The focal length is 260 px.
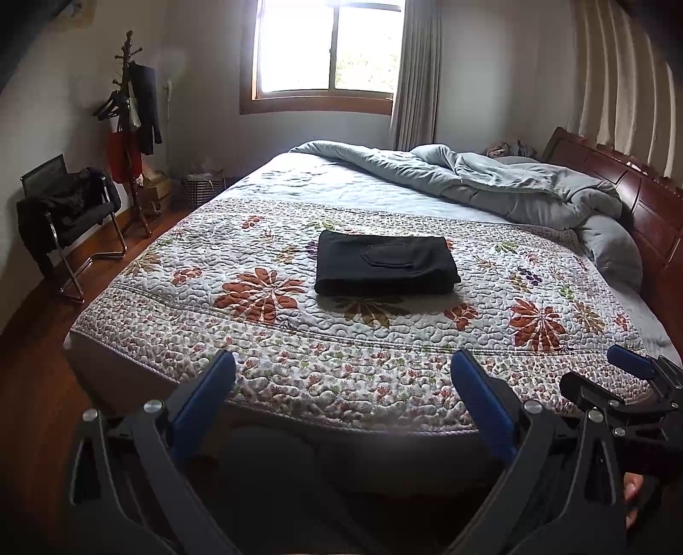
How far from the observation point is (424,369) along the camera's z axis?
40.0cm

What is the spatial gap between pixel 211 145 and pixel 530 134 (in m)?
3.116

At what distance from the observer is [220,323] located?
1.447 feet

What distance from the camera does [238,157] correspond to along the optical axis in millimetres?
2222

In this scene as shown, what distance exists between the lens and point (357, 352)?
422 mm

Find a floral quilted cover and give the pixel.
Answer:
(384, 363)

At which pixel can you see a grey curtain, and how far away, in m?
(416, 73), 1.533 m

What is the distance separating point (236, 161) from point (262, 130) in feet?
1.348

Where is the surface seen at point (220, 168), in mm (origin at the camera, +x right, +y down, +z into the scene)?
(-1229, -1120, 2255)

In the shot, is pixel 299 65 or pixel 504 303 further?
pixel 299 65

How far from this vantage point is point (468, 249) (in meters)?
0.738

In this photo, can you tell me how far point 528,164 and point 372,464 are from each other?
1469 mm

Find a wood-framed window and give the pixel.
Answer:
(325, 47)

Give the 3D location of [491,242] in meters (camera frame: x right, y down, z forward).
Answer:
(0.503, -0.129, 0.783)

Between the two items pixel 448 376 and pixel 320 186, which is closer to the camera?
pixel 448 376

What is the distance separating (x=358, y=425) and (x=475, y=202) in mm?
1101

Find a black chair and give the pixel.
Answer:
(64,214)

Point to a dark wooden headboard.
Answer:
[640, 197]

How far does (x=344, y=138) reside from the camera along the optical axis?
6.746 ft

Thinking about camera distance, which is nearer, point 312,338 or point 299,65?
point 312,338

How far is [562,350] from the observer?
41.3 cm

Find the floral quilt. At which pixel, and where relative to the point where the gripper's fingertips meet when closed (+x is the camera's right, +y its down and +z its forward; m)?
(384, 342), offset (0.072, 0.072, 0.314)

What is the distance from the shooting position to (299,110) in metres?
1.937
